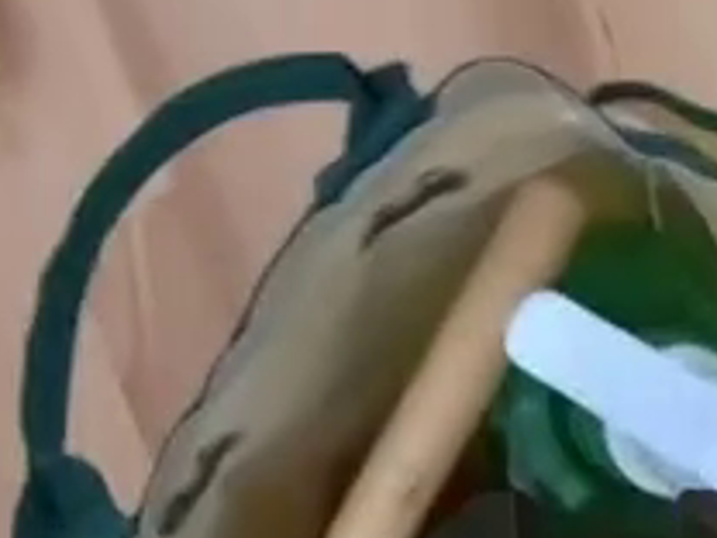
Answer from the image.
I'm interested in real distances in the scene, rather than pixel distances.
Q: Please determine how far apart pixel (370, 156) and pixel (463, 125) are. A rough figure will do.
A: roughly 21 mm
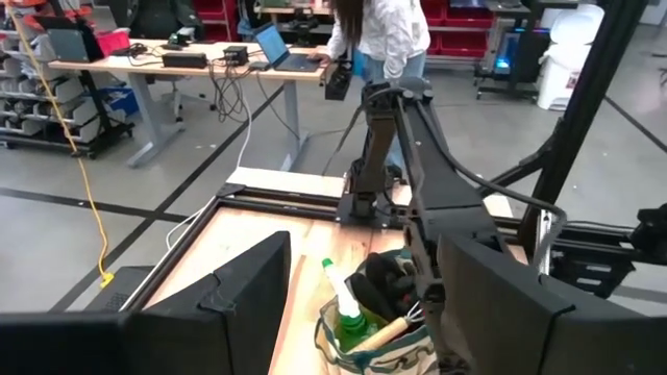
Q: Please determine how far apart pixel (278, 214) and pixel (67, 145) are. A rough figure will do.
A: roughly 2805 mm
